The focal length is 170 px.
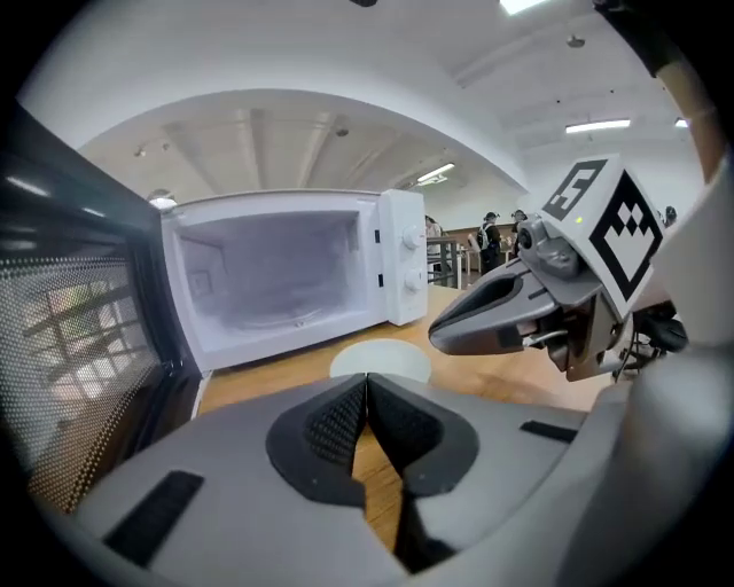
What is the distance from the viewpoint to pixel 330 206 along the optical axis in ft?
0.821

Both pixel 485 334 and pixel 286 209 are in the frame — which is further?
pixel 286 209

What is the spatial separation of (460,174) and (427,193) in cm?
125.0

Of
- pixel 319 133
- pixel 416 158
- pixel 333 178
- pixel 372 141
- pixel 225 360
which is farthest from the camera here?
pixel 333 178

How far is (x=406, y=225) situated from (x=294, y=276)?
35.9 centimetres

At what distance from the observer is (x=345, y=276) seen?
1.229 ft

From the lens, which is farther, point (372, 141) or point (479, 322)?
point (372, 141)

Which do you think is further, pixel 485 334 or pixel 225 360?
pixel 225 360

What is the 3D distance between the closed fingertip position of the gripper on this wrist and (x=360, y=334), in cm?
22.0

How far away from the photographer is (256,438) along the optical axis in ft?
0.132

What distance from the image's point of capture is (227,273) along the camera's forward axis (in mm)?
386

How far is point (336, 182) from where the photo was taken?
4.303 metres

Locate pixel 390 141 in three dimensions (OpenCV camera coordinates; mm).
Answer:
(510, -3083, 2877)

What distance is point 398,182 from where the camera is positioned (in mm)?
4369

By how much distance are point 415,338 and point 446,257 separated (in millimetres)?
1771

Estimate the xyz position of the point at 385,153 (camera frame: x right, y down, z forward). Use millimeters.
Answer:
(453, -3095, 3244)

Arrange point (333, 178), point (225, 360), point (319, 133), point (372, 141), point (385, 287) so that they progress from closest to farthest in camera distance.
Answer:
point (225, 360) < point (385, 287) < point (319, 133) < point (372, 141) < point (333, 178)

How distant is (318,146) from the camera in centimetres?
280.0

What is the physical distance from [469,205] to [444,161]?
1479 millimetres

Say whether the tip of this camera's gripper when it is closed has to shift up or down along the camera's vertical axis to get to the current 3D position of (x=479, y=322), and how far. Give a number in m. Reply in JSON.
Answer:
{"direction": "up", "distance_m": 0.032}

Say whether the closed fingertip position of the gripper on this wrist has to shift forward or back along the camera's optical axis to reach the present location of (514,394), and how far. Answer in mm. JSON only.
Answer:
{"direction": "forward", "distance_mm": 25}

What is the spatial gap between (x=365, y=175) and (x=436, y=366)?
505.0cm

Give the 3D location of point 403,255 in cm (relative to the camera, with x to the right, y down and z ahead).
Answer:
(6.5, -6.4, 29.4)

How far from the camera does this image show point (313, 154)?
3.036m

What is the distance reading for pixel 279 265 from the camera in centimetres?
46.7

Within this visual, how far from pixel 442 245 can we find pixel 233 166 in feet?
14.699

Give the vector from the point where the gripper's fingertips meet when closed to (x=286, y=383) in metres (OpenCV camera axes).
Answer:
(-0.113, 0.069, 0.092)
